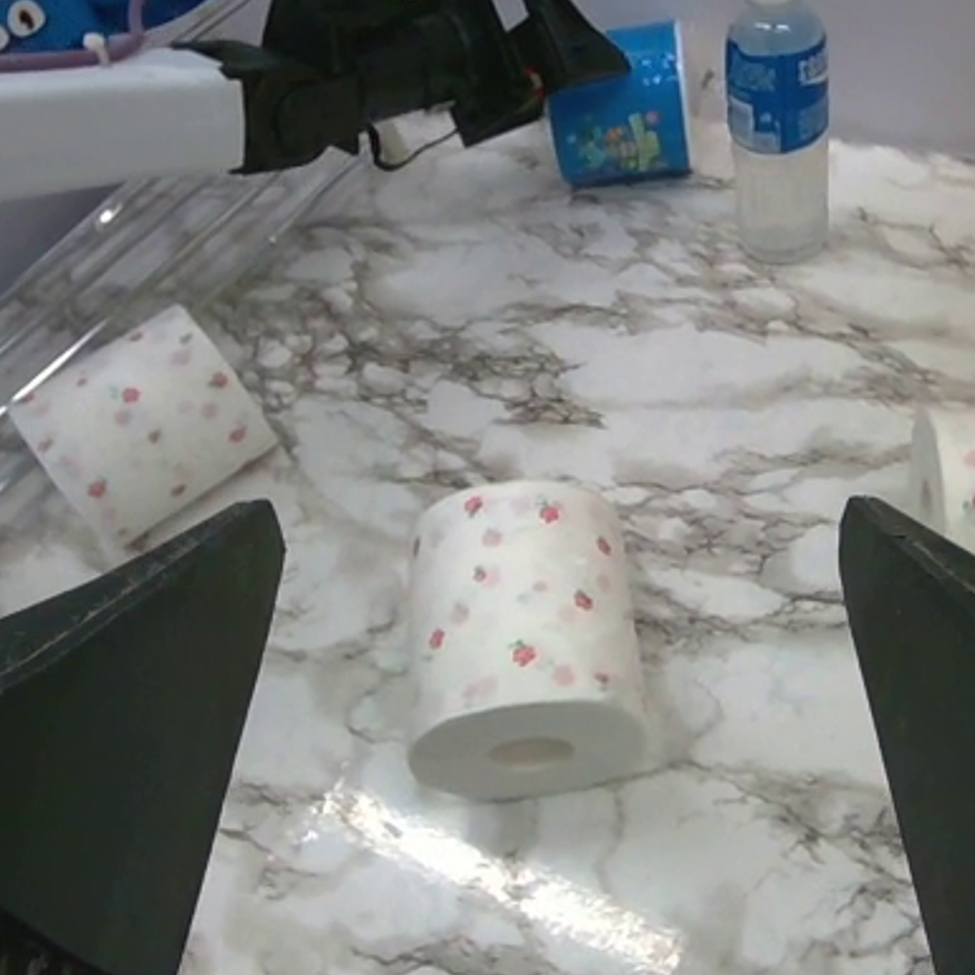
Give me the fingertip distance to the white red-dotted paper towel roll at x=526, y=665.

283 millimetres

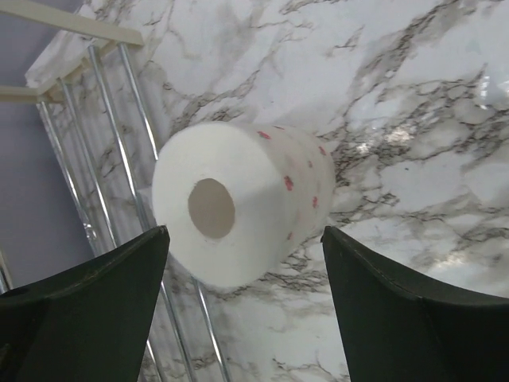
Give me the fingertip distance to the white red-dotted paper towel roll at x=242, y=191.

40 millimetres

